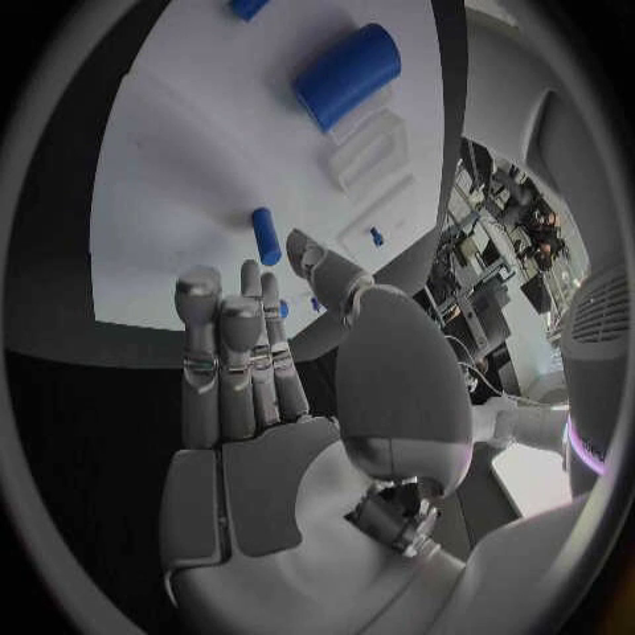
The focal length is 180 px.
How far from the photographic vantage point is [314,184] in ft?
0.457

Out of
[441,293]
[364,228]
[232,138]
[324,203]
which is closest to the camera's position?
[232,138]

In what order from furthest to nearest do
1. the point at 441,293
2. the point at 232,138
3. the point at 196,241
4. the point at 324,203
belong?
the point at 441,293 → the point at 324,203 → the point at 196,241 → the point at 232,138

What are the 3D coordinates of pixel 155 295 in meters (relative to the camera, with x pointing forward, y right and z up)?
(0.143, -0.166, 0.018)

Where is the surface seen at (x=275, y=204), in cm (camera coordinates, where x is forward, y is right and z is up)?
(14.1, -3.2, 7.8)

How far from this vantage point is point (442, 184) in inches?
7.68

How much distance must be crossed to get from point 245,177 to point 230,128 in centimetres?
3.3

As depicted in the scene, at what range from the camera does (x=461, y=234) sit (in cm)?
102.0

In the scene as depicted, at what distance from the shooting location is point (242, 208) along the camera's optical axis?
0.129 meters

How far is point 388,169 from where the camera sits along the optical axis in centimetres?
13.9

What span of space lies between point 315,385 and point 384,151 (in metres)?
1.493

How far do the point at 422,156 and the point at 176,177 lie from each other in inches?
9.07

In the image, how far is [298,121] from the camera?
3.63 inches

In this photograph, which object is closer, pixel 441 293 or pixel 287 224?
pixel 287 224

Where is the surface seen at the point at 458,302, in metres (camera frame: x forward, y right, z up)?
(1.001, 1.021, 0.080)

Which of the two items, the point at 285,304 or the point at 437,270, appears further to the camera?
the point at 437,270

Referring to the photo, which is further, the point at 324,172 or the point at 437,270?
the point at 437,270

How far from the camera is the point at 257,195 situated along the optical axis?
126 mm

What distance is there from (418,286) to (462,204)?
2.143 metres

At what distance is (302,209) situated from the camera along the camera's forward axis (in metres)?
0.157

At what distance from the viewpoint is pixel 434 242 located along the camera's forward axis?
34.5 cm

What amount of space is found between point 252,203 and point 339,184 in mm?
80
